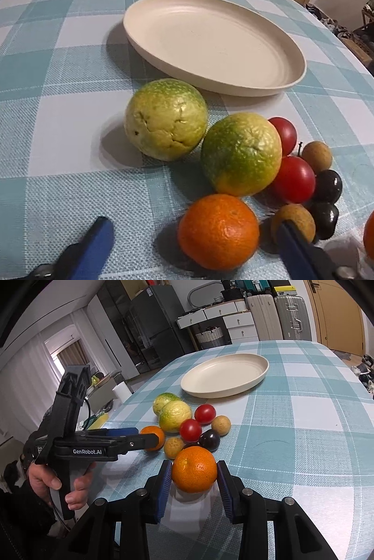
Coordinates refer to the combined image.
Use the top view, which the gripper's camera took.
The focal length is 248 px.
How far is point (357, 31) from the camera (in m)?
1.46
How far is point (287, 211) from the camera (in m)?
0.14
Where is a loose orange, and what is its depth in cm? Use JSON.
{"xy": [219, 232], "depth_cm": 11.1}
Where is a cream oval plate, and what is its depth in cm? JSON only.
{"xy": [297, 71], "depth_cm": 24.6}
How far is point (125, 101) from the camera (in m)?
0.19
